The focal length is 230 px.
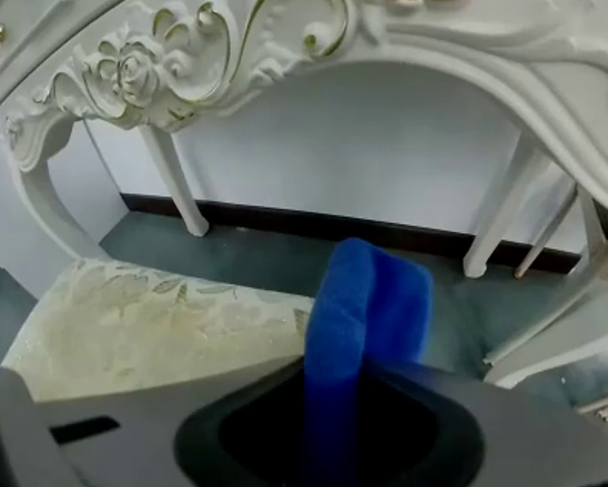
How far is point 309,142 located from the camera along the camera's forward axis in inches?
22.04

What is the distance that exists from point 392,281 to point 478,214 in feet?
2.06

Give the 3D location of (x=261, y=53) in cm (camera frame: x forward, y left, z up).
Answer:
(8.6, 2.1, 8.4)

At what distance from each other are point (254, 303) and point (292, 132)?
1.691 ft

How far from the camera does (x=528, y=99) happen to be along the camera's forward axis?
2.15 inches

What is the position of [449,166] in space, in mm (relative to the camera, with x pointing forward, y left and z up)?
(486, -354, 191)

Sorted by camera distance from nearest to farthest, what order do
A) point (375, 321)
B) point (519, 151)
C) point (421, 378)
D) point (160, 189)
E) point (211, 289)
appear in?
point (421, 378) < point (375, 321) < point (211, 289) < point (519, 151) < point (160, 189)

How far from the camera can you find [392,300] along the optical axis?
10.9cm

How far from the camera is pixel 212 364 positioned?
11.8 centimetres

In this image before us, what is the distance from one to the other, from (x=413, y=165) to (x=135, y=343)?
1.973 ft

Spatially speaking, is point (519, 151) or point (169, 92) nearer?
point (169, 92)

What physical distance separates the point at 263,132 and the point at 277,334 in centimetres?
57.1

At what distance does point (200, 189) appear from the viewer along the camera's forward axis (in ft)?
2.60

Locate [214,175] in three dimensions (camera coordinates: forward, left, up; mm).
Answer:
(728, 296, 218)

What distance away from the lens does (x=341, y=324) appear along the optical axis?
3.81 inches

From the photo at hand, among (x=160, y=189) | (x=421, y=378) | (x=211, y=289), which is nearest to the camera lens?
(x=421, y=378)

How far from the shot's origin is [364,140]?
51.4cm

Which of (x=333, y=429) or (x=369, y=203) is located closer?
(x=333, y=429)

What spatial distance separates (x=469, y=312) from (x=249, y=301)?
650 millimetres

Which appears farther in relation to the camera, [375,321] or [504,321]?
[504,321]

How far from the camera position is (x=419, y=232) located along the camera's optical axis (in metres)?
0.64

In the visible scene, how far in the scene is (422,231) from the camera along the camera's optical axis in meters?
0.63

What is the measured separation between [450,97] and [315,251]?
1.853ft
